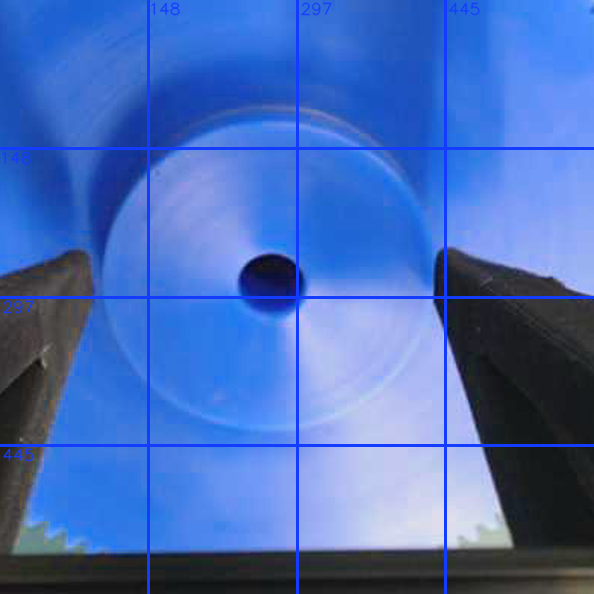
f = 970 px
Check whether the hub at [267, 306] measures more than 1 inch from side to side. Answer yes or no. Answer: no
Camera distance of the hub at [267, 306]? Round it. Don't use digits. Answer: seven inches
